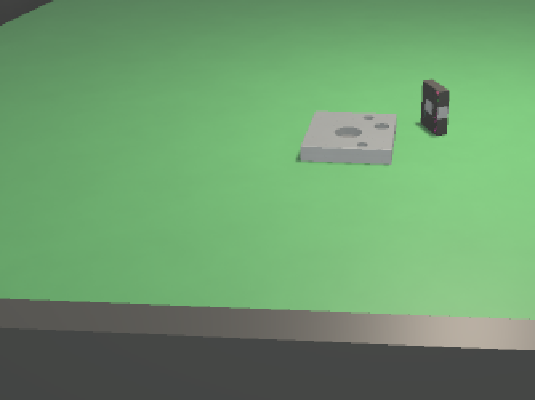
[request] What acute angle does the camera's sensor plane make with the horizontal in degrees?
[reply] 63 degrees
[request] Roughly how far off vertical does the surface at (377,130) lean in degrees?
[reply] 87 degrees
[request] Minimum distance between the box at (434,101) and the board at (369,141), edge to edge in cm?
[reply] 3.2 centimetres
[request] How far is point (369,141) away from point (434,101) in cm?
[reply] 10.4 centimetres
